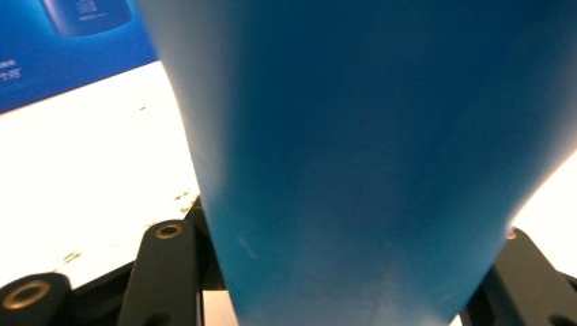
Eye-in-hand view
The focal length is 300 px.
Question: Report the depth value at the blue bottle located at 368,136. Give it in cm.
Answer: Looks like 4.0 centimetres.

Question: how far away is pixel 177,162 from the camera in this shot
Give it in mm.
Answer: Depth: 219 millimetres.

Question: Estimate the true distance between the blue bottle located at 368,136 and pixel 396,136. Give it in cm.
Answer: Around 0.4 centimetres.

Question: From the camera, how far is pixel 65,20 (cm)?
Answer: 25.9 centimetres from the camera.

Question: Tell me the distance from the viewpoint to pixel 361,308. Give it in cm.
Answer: Pixel 361,308 sits about 6.7 centimetres away.

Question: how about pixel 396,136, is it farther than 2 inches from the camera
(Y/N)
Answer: N

